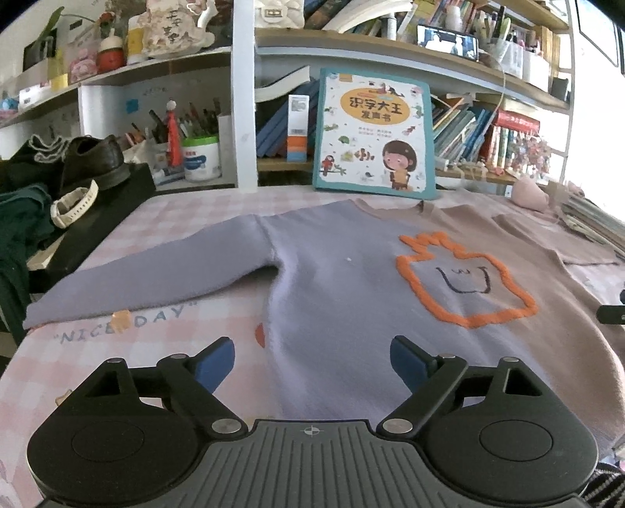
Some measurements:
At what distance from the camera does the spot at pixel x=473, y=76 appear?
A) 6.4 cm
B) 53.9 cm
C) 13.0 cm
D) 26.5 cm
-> B
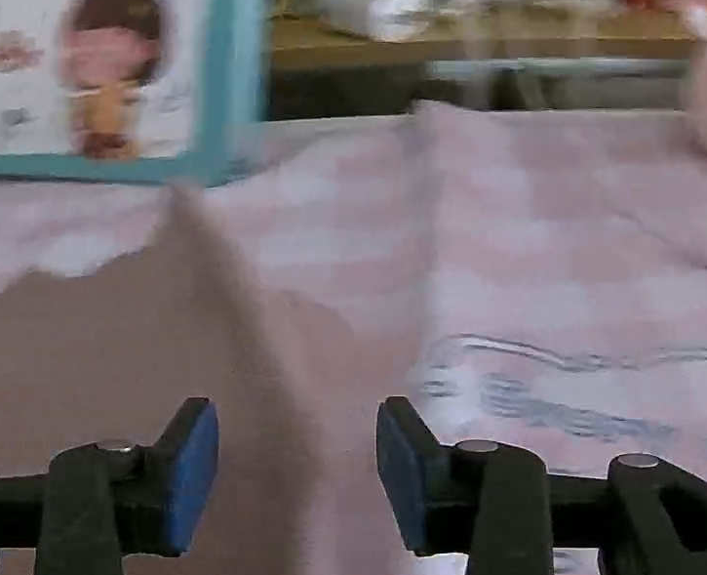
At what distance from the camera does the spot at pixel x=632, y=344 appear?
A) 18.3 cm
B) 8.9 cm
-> A
